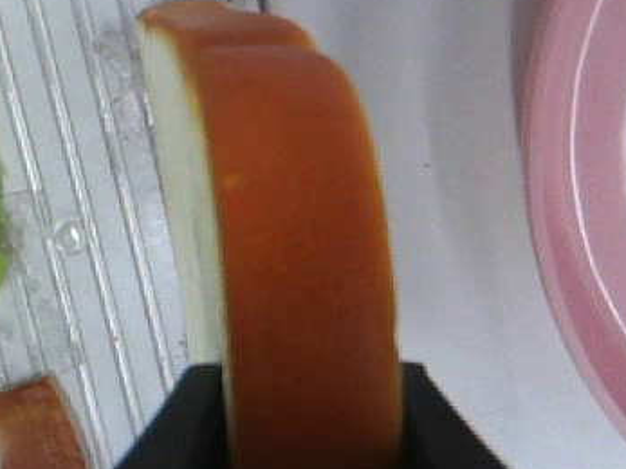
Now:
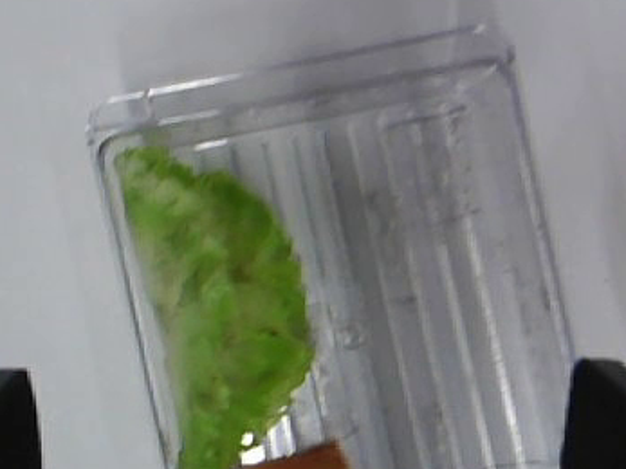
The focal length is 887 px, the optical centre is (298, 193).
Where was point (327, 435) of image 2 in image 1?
[38, 368]
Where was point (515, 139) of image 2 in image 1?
out of view
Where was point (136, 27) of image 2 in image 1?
out of view
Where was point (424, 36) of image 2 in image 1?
out of view
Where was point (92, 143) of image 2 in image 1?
out of view
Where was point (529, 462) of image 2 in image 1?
hidden
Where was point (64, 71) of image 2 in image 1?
out of view
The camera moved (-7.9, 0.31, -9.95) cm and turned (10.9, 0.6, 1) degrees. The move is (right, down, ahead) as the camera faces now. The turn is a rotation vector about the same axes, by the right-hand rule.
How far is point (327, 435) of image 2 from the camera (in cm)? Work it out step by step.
Match in image 1: (38, 368)
Lens distortion: small
Corrected for the turn = (38, 368) rotated by (-10.9, -0.6, -1) degrees = (17, 558)
Shift in x = 17 - 327 = -310 px
Pixels from centre = 17 - 298 = -281 px
Depth = (focal length * move right - pixels from centre * move ahead) / shift = (887 * (-7.9) - (-281) * (-9.95)) / (-310) = (-7007.3 - 2795.95) / (-310) = -9803.25 / (-310) = 31.6 cm
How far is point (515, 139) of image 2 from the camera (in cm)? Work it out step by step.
Match in image 1: out of view, so can't triangulate
Depth by eye ~ 31.8 cm
